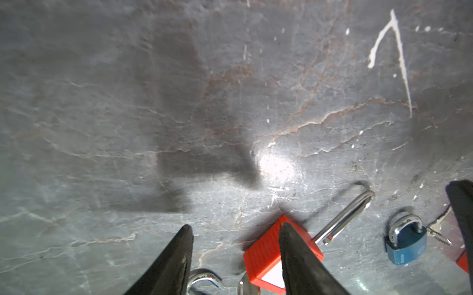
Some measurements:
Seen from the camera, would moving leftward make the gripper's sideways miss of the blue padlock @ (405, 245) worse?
Yes.
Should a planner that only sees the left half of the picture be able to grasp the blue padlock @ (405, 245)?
No.
